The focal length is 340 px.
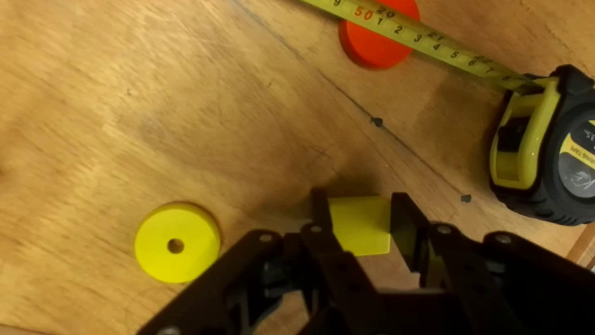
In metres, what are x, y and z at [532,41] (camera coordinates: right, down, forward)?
(0.122, -0.067, 0.178)

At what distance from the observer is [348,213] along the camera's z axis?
162 millimetres

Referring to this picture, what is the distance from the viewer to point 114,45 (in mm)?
144

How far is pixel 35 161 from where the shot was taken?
145 mm

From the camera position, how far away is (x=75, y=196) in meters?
0.150

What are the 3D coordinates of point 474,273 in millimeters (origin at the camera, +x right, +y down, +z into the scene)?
(49, 29, 94)

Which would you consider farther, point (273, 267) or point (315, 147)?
point (315, 147)

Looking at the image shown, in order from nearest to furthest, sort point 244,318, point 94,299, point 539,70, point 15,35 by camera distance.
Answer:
point 244,318, point 15,35, point 94,299, point 539,70

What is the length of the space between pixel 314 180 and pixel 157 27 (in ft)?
0.320

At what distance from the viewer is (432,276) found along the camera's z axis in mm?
113

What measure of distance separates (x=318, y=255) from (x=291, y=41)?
10.0 centimetres

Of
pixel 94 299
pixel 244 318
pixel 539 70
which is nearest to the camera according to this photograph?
pixel 244 318

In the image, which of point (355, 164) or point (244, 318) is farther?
point (355, 164)

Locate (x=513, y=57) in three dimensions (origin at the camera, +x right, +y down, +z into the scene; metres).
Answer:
(0.112, -0.058, 0.178)

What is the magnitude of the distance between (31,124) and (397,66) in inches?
6.50

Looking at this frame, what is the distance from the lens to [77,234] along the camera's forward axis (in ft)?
0.501

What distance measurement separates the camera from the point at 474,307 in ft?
0.261

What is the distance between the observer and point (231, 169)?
0.161 meters

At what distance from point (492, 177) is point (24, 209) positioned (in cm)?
22.0

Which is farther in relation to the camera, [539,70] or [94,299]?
[539,70]

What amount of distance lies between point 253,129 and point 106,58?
0.222 ft

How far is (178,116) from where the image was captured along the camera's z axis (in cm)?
15.3

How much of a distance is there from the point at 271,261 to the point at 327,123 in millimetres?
79
